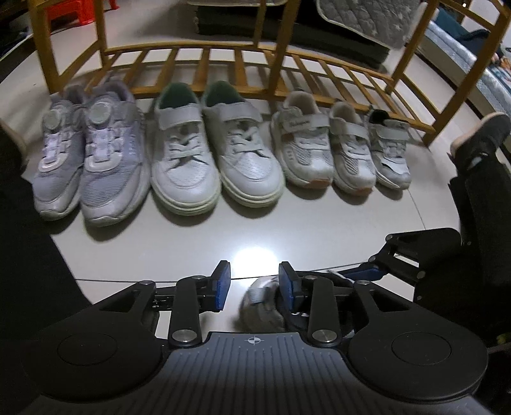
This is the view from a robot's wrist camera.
Query: Find the true width of the small white shoe at (299, 127). (in millimeters) Roughly is fine.
Result: 74
Query: Determine whether the small white shoe at (299, 127) or the wooden rack at (275, 90) is closer to the camera.
Result: small white shoe
Query: Estimate the real-world distance between the small white shoe at (299, 127) and the grey-strapped shoe at (56, 183). (in millimeters) Roughly is fine.
Result: 307
